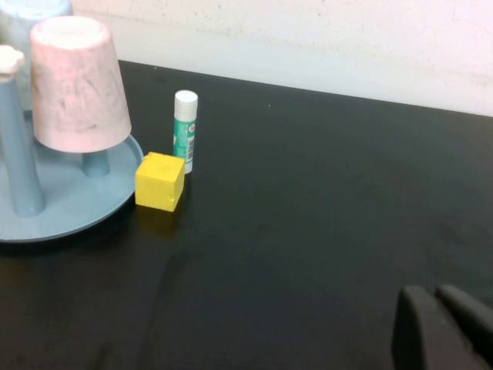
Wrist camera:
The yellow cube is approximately 41mm in width.
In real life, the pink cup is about 93mm long.
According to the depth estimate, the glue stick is 383mm from the camera.
